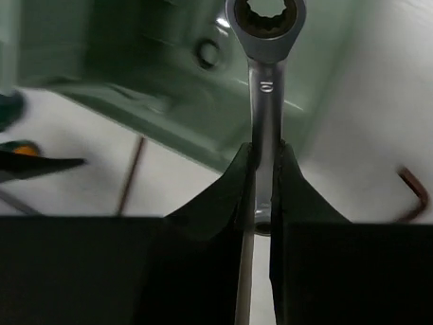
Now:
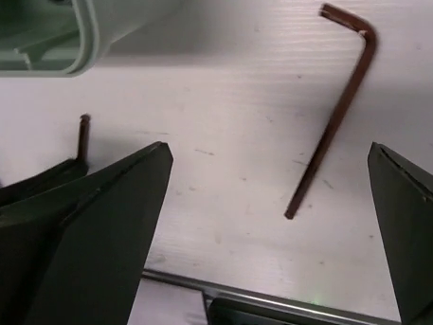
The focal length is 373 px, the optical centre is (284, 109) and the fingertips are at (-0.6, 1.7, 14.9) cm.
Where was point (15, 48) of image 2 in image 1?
[203, 131]
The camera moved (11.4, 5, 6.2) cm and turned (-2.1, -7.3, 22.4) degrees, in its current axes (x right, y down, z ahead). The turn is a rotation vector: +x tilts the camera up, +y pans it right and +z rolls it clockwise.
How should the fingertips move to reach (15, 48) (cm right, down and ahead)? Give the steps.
Match in image 1: (203, 131)
Lens distortion: small
With the camera's turn undone = (203, 131) rotated by (2.1, 7.3, -22.4) degrees = (262, 137)
Disparity in x = 262 − 15 = 247 px
Pixels from centre = 262 − 284 = -22 px
Depth = (focal length × move right − pixels from centre × move ahead) ÷ disparity = (373 × 11.4 − (-22) × 6.2) ÷ 247 = (4252.2 − (-136.4)) ÷ 247 = 4388.6 ÷ 247 = 17.8 cm
Right of the camera ≈ -13.1 cm
Down from the camera ≈ -3.0 cm
From the fingertips = (right, down, depth) − fingertips = (-13.1, -3.0, 17.8) − (-0.6, 1.7, 14.9) = (-12.5, -4.7, 2.9) cm
Between the fingers? no
